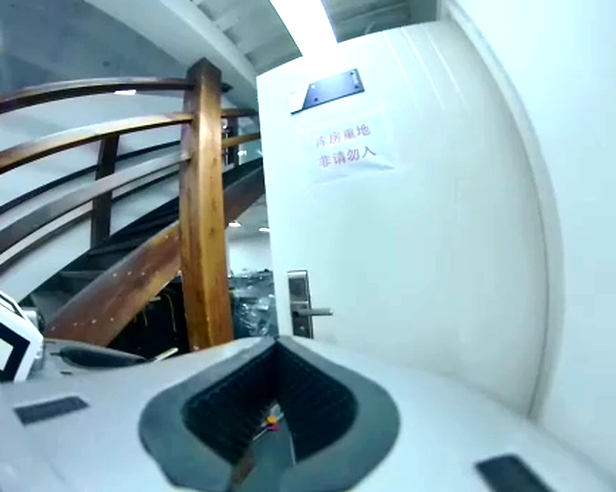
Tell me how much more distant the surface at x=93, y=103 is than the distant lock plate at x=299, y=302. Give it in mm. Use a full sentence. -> Compared with the distant lock plate at x=299, y=302, the surface at x=93, y=103 is farther from the lens by 367 millimetres.
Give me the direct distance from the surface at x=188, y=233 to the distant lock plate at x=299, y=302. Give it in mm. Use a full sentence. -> From the surface at x=188, y=233 to the distant lock plate at x=299, y=302 it is 535 millimetres.
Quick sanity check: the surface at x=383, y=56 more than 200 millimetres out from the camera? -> yes
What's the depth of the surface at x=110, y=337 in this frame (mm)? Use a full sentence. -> The camera sees the surface at x=110, y=337 at a depth of 510 millimetres.
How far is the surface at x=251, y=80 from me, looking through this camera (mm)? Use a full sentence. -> Looking through the camera, the surface at x=251, y=80 is about 1080 millimetres away.
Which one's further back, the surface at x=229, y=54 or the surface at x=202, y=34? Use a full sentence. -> From the camera's viewpoint, the farther of the surface at x=229, y=54 and the surface at x=202, y=34 is the surface at x=229, y=54.
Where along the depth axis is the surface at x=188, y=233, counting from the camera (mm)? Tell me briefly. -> The scene depth at the surface at x=188, y=233 is 809 millimetres.
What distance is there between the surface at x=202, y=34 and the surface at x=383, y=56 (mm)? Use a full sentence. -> The distance from the surface at x=202, y=34 to the surface at x=383, y=56 is 868 millimetres.
